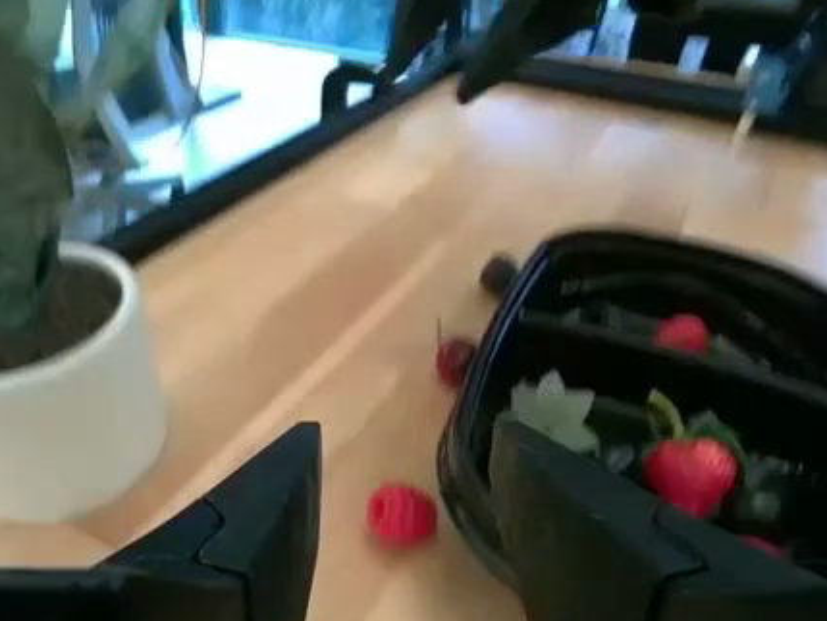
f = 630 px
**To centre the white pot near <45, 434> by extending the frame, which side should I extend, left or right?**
left

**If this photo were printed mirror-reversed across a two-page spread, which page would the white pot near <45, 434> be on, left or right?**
right

